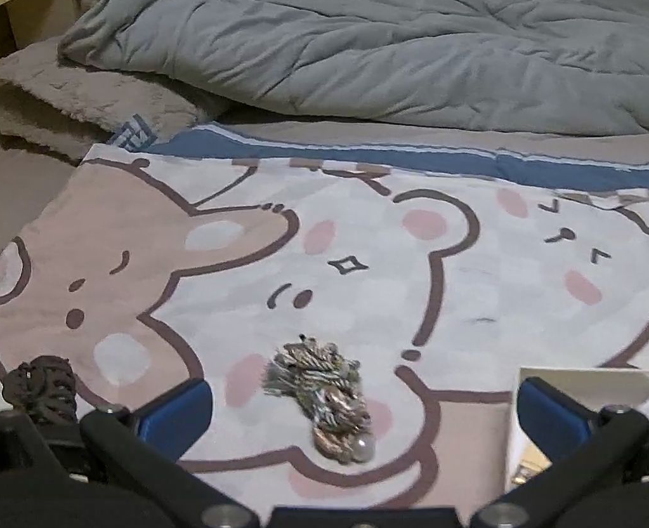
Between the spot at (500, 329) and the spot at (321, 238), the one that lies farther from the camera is the spot at (321, 238).
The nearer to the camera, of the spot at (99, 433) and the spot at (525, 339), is the spot at (99, 433).
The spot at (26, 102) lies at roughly 27.9 inches from the camera.
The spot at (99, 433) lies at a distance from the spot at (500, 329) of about 13.7 inches.
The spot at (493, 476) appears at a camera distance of 10.8 inches.
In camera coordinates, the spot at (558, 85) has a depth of 24.2 inches.
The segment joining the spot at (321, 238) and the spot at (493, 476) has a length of 11.2 inches.
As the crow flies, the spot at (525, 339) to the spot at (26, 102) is 34.5 inches.
